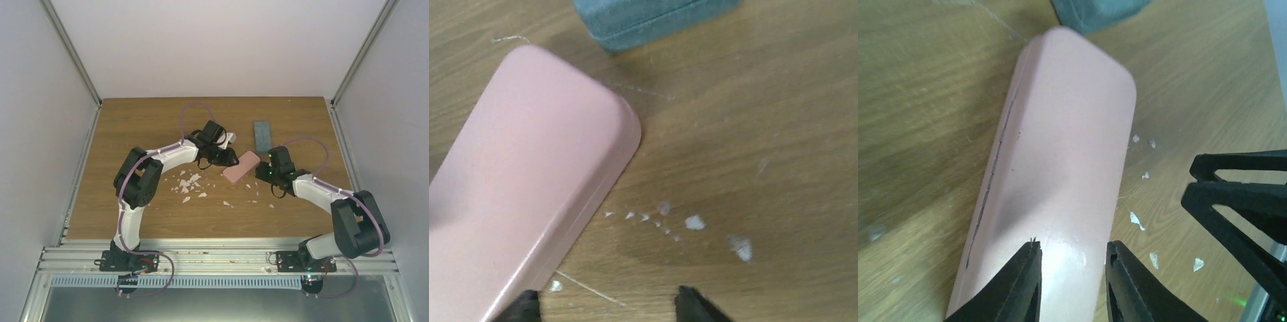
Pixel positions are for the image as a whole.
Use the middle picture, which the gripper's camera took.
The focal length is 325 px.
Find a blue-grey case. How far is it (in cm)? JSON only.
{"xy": [652, 16], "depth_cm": 12.9}
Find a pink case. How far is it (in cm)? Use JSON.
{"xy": [515, 211], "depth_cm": 13.1}
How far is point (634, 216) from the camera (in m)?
0.143
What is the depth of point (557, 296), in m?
0.155
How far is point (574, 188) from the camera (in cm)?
12.2
